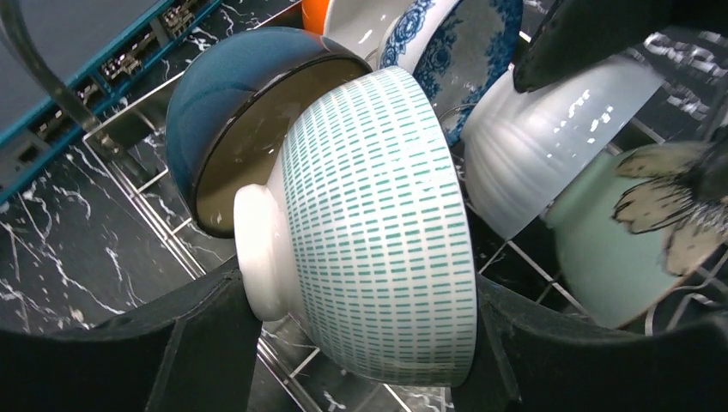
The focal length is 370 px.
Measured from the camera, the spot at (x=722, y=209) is 6.0 inches away.
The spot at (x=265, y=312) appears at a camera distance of 4.5 inches.
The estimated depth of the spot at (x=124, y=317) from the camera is 3.1 inches.
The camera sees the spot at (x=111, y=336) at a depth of 2.3 inches.
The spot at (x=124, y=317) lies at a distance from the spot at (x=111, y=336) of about 1.0 inches.
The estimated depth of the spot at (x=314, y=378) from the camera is 9.8 inches.
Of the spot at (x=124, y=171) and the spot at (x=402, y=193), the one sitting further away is the spot at (x=124, y=171).
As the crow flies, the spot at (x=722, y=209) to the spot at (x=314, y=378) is 9.2 inches.
